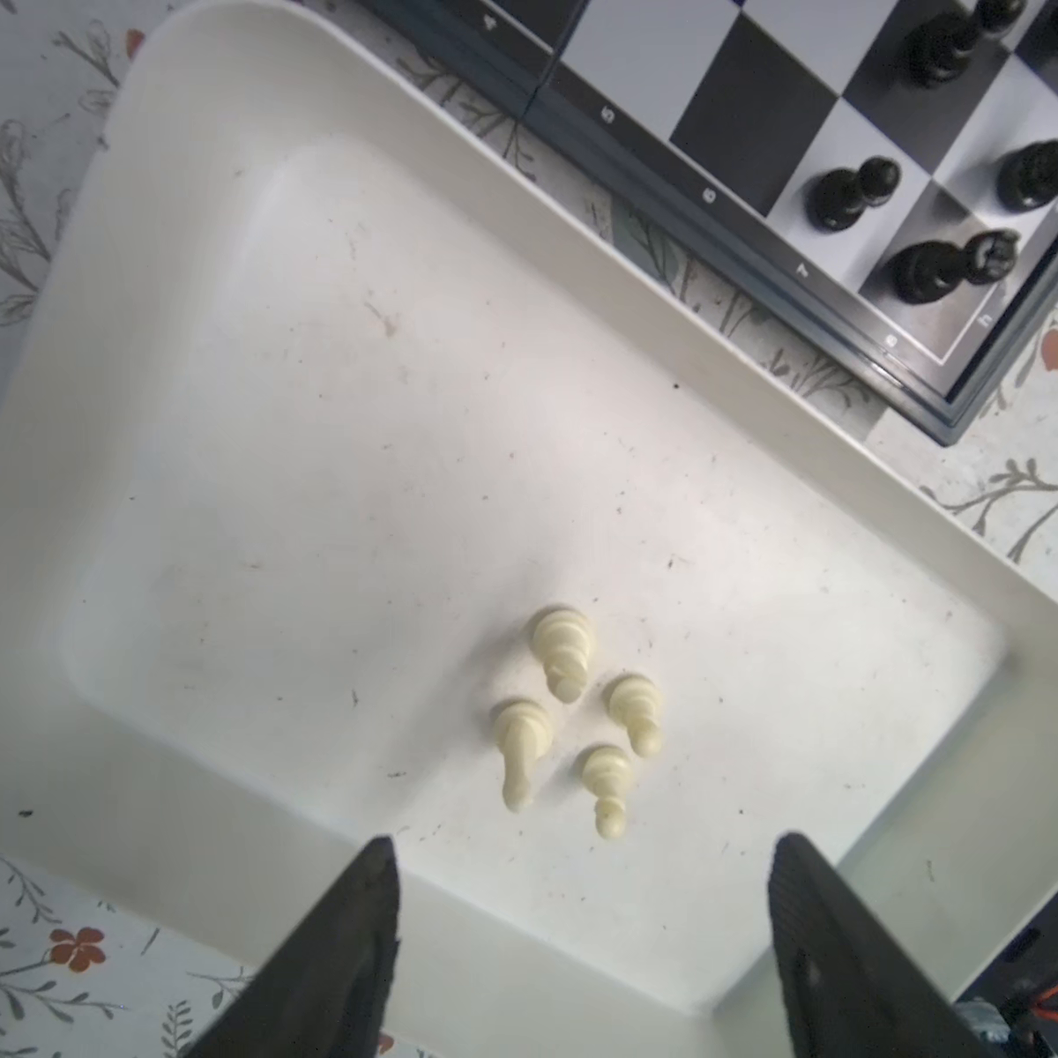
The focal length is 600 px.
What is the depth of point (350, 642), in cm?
17.3
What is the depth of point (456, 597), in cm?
17.1
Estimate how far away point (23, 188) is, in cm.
14.5
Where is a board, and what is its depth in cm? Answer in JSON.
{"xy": [704, 104], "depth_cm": 12.8}
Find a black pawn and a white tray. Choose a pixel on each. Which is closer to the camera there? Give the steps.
Black pawn: pixel (851, 192), depth ≈ 12.8 cm
White tray: pixel (363, 424), depth ≈ 15.8 cm
Compare the depths: 12.8 < 15.8
Closer to the camera: black pawn
